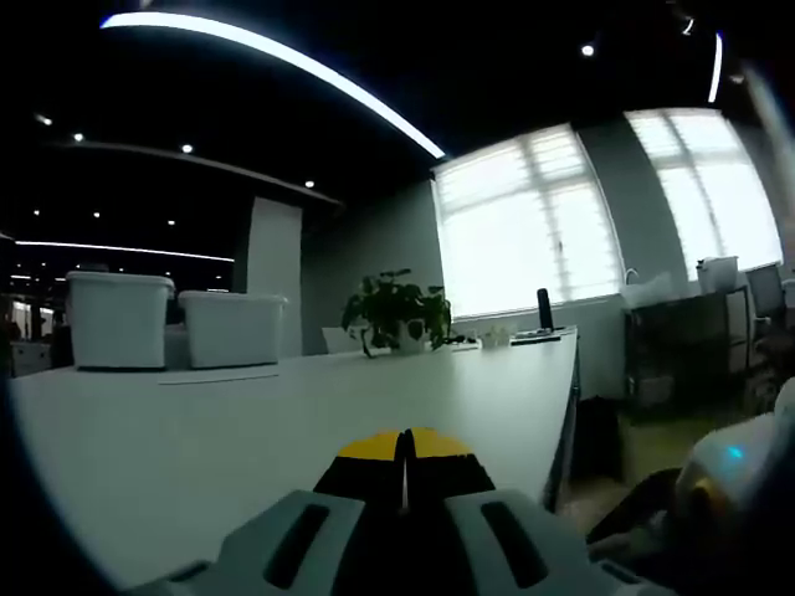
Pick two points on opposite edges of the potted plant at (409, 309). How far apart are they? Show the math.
True span ≈ 40.0 cm
Opposite edges: (343, 318), (448, 305)
Span in pixels = √((448 - 343)² + (318 - 305)²) = 106 px
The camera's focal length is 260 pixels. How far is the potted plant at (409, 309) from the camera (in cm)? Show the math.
Distance = focal length · true span / span in pixels = 260 · 40.0 / 106 = 98.1 cm
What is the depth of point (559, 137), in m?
1.916
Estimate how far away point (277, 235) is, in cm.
289.0
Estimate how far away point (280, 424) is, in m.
0.212
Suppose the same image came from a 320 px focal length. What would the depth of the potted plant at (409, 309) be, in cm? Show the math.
Distance = focal length · true span / span in pixels = 320 · 40.0 / 106 = 120.8 cm
